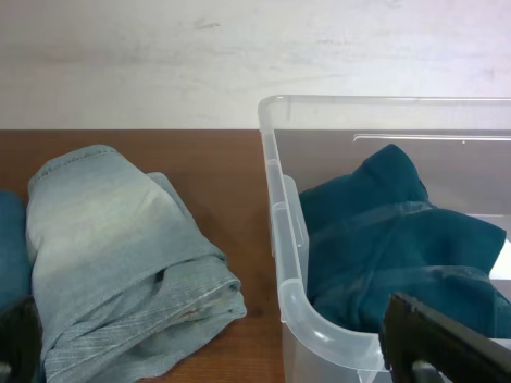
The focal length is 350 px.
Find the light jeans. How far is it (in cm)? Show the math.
Pixel: (137, 285)
Endpoints: (33, 274), (218, 249)
Size in pixels = sqrt((218 - 33)^2 + (274 - 249)^2) = 187 px
Physical size: about 15.1 cm
Distance = focal length * physical size / size in pixels = 350 * 15.1 / 187 = 28.3 cm
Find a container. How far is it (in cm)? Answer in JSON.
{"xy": [482, 150], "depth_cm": 35.8}
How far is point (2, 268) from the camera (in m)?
0.27
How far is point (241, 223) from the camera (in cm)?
40.2
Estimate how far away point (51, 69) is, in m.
0.58
